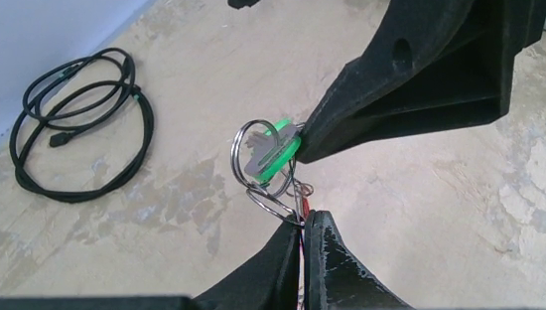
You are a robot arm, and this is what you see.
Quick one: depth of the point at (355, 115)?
14.1cm

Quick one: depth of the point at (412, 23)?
9.5cm

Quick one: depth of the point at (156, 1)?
70.3cm

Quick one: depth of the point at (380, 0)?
60.1cm

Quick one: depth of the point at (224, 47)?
61.1cm

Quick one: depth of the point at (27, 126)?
59.3cm

